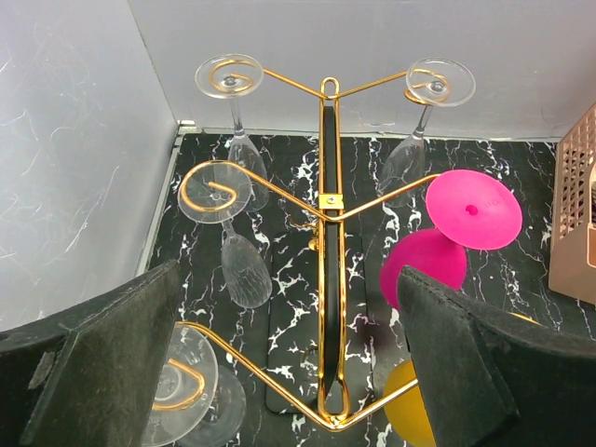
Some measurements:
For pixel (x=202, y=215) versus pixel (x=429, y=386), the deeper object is pixel (x=202, y=215).
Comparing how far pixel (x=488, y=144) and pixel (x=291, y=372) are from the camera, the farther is pixel (x=488, y=144).
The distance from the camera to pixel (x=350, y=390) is 464mm.
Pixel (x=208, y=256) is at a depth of 589mm.
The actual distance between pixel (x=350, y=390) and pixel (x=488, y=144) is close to 530mm.
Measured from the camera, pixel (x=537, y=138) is 702mm away.
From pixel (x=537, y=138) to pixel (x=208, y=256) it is 661mm.
